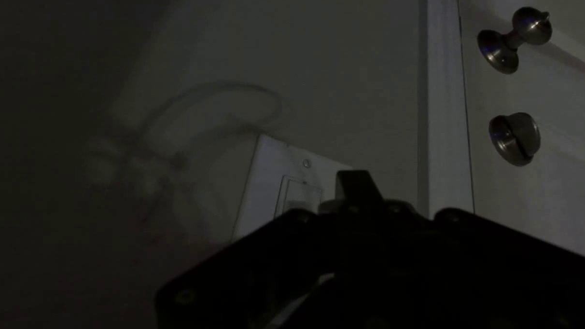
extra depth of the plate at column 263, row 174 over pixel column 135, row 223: 45 millimetres
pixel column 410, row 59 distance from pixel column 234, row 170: 234 millimetres
